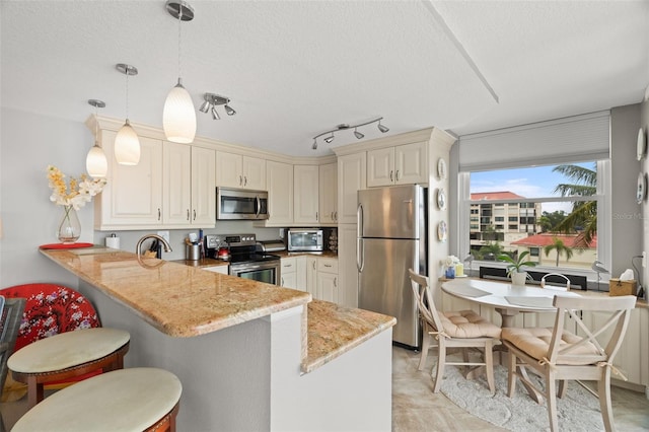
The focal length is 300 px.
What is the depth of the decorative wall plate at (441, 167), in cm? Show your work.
Opposite edges: (441, 157), (441, 179)
True span: about 23.5 cm
Apparent span = 179 - 157 = 22 px
Depth = focal length * true span / apparent span = 300 * 23.5 / 22 = 320.5 cm
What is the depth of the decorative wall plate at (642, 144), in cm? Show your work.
Opposite edges: (642, 127), (642, 160)
True span: about 25.7 cm
Apparent span = 160 - 127 = 33 px
Depth = focal length * true span / apparent span = 300 * 25.7 / 33 = 233.6 cm
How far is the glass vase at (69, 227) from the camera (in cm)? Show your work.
Opposite edges: (73, 207), (64, 243)
True span: about 31.1 cm
Apparent span = sqrt((73 - 64)^2 + (243 - 207)^2) = 37 px
Depth = focal length * true span / apparent span = 300 * 31.1 / 37 = 252.2 cm
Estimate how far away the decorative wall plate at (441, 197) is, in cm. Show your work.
Opposite edges: (441, 188), (441, 210)
True span: about 23.7 cm
Apparent span = 210 - 188 = 22 px
Depth = focal length * true span / apparent span = 300 * 23.7 / 22 = 323.2 cm
